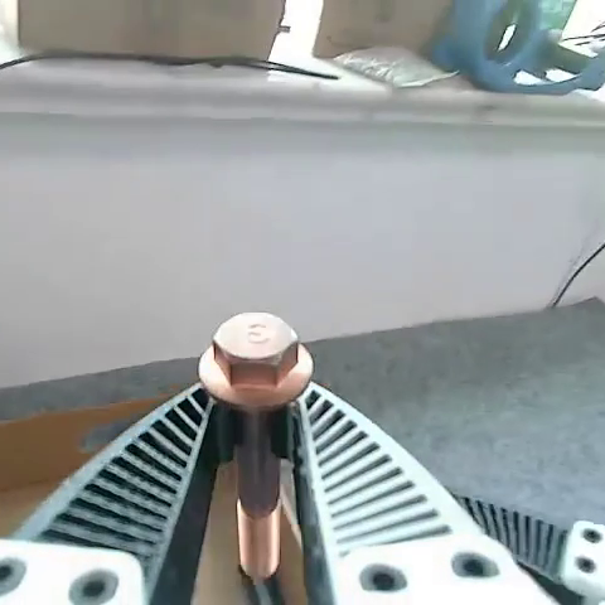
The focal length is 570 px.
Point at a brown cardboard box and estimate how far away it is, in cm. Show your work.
Position in the image: (179, 28)
Opposite edges: (5, 29), (277, 29)
Size in pixels = 277 - 5 = 272 px
Real size: about 16.1 cm
Depth = focal length * real size / size in pixels = 570 * 16.1 / 272 = 33.7 cm
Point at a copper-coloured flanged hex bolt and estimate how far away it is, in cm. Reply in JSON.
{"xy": [255, 368], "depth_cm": 10.3}
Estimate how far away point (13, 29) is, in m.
0.311
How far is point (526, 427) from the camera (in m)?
0.518
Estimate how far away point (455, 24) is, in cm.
45.3
